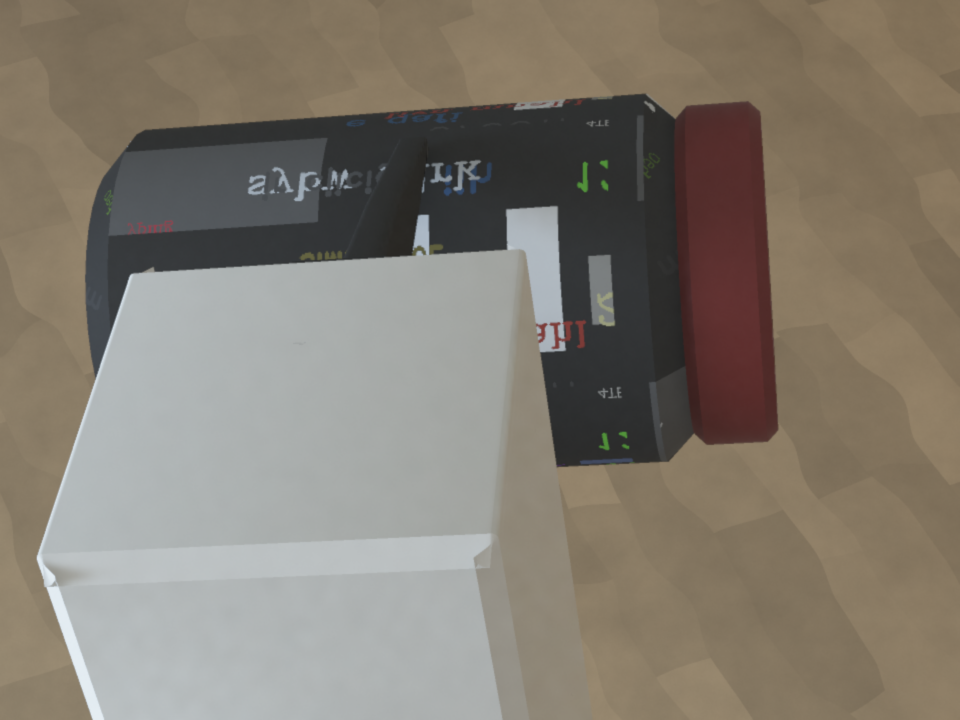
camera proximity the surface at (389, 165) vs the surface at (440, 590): the surface at (440, 590)
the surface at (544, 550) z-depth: 29.7 centimeters
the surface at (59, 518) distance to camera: 26.3 centimeters
